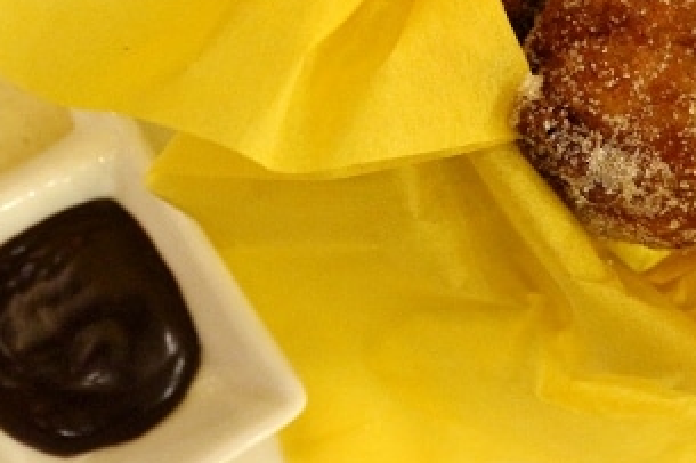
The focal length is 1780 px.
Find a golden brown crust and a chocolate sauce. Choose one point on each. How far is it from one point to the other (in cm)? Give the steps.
Golden brown crust: at (660, 94), depth ≈ 28.4 cm
Chocolate sauce: at (76, 331), depth ≈ 31.5 cm
Gap across the image ≈ 10.7 cm
Depth gap = 31.5 - 28.4 = 3.1 cm
Total distance = sqrt(gap across the image^2 + depth gap^2) = sqrt(10.7^2 + 3.1^2) = 11.1 cm
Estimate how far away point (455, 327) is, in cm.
31.6
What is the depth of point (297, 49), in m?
0.281
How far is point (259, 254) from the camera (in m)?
0.324
